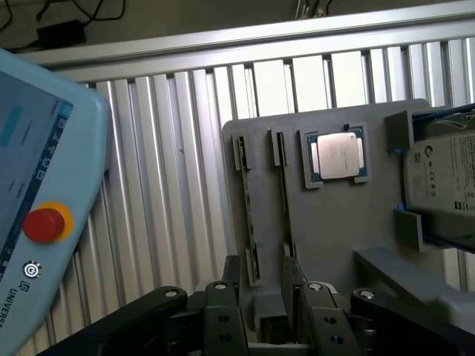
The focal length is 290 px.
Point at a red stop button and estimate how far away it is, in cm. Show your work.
Position in the image: (43, 225)
Opposite edges: (43, 208), (43, 242)
Size in the image = 242 - 208 = 34 px
True size ≈ 2.9 cm
Depth = focal length × true size / size in the image = 290 × 2.9 / 34 = 24.7 cm
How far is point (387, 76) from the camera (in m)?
0.296
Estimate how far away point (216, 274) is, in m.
0.302
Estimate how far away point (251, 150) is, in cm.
29.2
